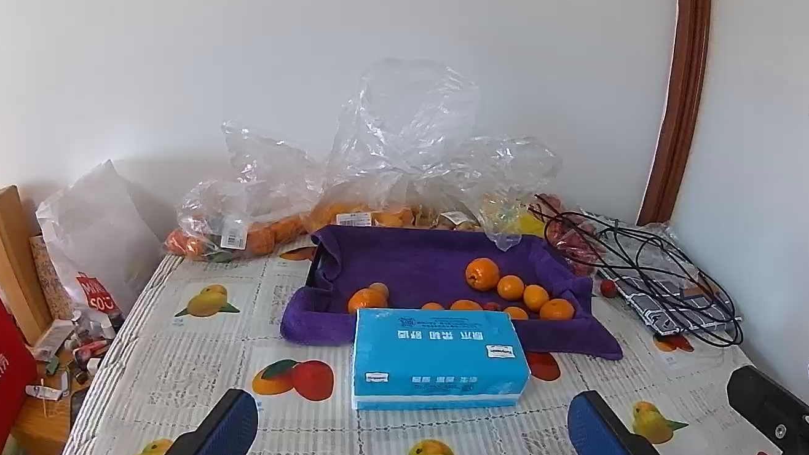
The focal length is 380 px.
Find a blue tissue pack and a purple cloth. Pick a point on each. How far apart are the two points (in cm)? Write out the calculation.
Blue tissue pack: pixel (414, 359), depth ≈ 31.5 cm
Purple cloth: pixel (420, 267), depth ≈ 53.2 cm
Gap in the image plane ≈ 8.7 cm
Depth gap = 53.2 − 31.5 = 21.7 cm
Distance = √(gap in the image plane² + depth gap²) = √(8.7² + 21.7²) = 23.4 cm
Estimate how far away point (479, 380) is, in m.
0.316
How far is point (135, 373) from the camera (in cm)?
32.2
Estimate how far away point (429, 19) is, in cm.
50.2
